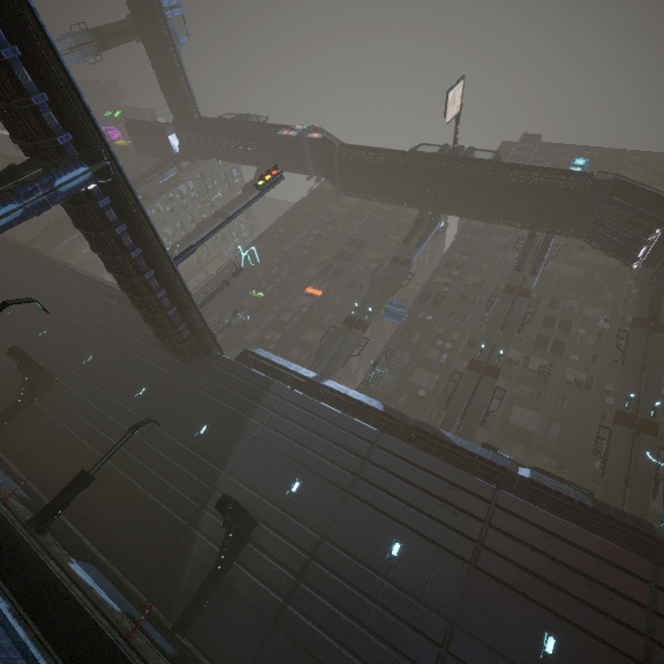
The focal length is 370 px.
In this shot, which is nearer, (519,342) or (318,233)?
(519,342)

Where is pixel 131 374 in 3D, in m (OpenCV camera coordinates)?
(-13.57, 2.87, 24.81)

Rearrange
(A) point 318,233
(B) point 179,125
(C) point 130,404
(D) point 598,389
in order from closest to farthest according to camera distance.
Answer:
(C) point 130,404, (D) point 598,389, (A) point 318,233, (B) point 179,125

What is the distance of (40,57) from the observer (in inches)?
508

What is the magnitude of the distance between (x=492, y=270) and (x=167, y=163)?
49.4m

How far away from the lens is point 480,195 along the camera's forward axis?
35.2 meters

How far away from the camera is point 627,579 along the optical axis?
559 inches

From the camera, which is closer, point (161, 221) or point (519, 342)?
point (519, 342)

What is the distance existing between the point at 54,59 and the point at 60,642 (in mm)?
17935

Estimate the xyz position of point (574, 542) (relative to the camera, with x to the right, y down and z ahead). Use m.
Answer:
(10.11, 8.78, 15.23)

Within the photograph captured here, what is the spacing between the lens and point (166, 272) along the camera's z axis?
1983 centimetres

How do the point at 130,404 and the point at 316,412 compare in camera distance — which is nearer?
the point at 316,412

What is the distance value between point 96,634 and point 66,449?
49.0 feet

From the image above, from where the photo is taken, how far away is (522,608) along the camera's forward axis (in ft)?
46.4

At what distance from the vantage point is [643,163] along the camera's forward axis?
55.1m

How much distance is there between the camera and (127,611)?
1287cm

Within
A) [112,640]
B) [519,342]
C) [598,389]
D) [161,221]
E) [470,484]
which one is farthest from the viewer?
[161,221]

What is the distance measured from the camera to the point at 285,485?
18.5m

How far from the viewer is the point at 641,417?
75.6 feet

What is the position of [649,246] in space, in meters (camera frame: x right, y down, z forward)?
(23.57, -6.35, 27.82)

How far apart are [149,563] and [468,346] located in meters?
31.2

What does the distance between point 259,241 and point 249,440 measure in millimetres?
36543

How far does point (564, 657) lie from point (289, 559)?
425 inches
